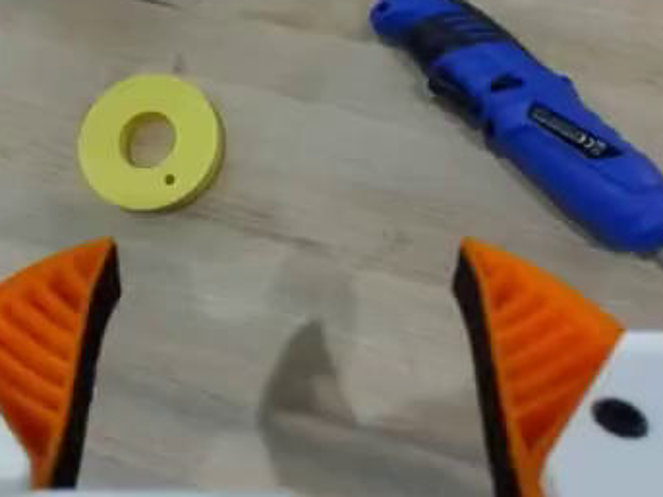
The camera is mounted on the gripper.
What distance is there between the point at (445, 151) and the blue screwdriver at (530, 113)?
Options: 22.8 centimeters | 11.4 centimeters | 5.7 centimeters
5.7 centimeters
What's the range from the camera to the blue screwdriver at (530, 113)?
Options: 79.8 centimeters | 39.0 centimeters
39.0 centimeters
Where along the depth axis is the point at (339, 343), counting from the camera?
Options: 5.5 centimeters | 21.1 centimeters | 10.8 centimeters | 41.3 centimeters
41.3 centimeters
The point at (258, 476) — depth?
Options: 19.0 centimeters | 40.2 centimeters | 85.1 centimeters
40.2 centimeters
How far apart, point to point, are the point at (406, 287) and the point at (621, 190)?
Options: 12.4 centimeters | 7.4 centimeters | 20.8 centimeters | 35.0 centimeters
12.4 centimeters
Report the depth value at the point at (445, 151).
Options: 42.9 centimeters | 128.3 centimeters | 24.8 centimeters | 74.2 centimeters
42.9 centimeters
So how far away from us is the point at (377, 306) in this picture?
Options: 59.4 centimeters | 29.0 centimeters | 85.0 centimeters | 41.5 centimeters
41.5 centimeters
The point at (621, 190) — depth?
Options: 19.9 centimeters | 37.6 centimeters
37.6 centimeters
